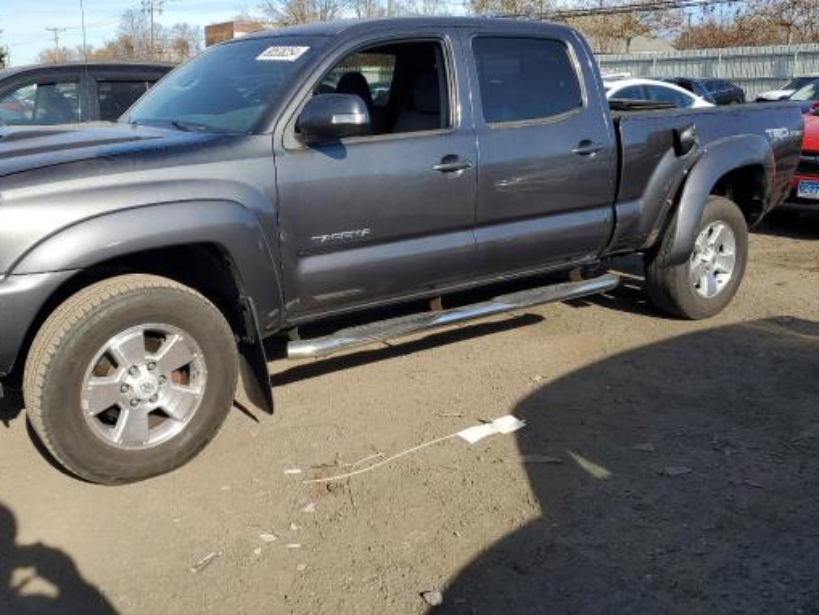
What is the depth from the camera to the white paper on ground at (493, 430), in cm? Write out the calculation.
Edge pixels: (459, 438), (523, 420)
Real size across the line of sight ≈ 32.0 cm
Apparent size = √((523 - 459)² + (438 - 420)²) = 66 px
Focal length ≈ 810 px
Distance = focal length × real size / apparent size = 810 × 32.0 / 66 = 392.7 cm
